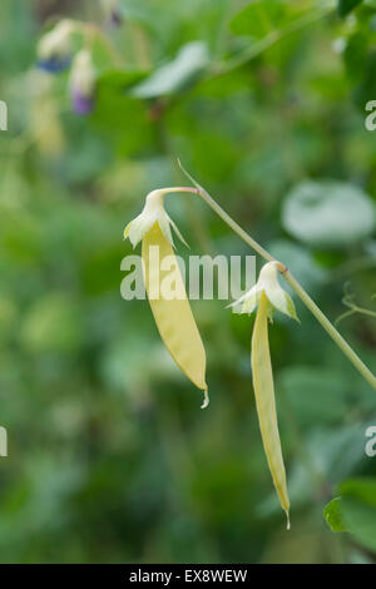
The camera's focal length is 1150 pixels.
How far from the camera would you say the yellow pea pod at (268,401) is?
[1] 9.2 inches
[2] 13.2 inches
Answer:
[2] 13.2 inches
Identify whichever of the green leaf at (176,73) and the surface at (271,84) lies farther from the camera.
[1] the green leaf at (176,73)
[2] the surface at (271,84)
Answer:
[2] the surface at (271,84)
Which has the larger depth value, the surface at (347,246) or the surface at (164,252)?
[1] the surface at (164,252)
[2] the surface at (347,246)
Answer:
[2] the surface at (347,246)
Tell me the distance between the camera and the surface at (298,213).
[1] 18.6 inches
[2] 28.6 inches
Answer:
[1] 18.6 inches
